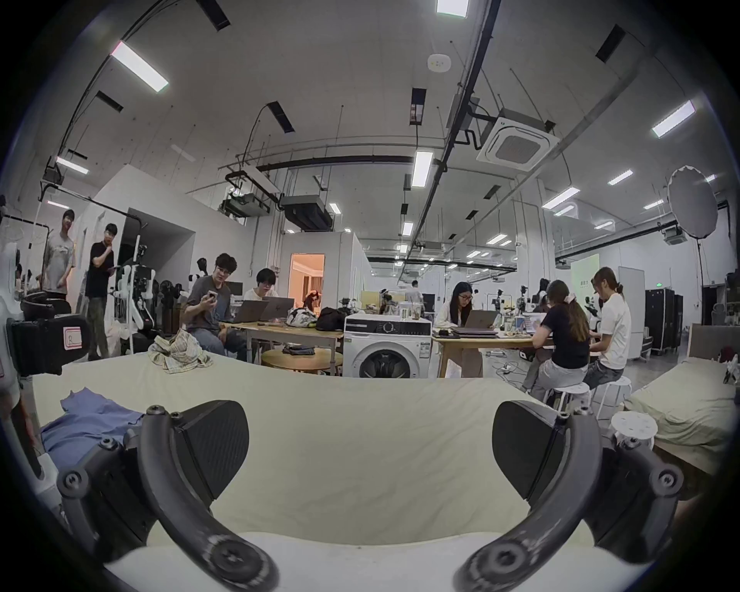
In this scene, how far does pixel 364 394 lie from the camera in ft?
2.785

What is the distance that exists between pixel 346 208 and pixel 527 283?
704.4 cm

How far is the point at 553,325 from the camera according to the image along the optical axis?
1142 mm

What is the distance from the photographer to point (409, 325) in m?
1.419

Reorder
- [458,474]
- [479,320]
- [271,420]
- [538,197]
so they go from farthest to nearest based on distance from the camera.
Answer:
[538,197]
[479,320]
[271,420]
[458,474]

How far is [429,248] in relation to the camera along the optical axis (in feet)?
27.268

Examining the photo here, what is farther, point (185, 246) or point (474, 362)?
point (185, 246)

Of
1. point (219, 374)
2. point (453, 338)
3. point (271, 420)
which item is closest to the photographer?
point (271, 420)

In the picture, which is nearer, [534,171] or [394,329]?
[394,329]

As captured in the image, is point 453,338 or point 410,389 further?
point 453,338

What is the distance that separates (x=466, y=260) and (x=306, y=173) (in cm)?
681.2

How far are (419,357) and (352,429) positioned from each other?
36.26 inches

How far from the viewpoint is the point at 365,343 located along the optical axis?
1.422 m

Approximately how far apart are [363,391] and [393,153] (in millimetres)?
5879

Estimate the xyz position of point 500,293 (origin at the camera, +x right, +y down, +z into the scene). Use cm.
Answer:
(388.6, -8.4, 578.6)

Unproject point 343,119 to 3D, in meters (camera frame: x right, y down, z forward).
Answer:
(-0.628, -4.183, 4.075)

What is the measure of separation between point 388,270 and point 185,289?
6791 millimetres

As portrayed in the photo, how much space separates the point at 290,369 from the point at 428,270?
7521 mm

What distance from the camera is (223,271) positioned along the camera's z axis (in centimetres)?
163.4

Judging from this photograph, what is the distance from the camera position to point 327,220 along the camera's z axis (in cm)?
616.0

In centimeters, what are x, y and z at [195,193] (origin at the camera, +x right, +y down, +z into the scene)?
(-540.3, -319.7, 488.9)

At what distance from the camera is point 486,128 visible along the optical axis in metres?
2.257

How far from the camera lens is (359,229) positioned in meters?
8.500
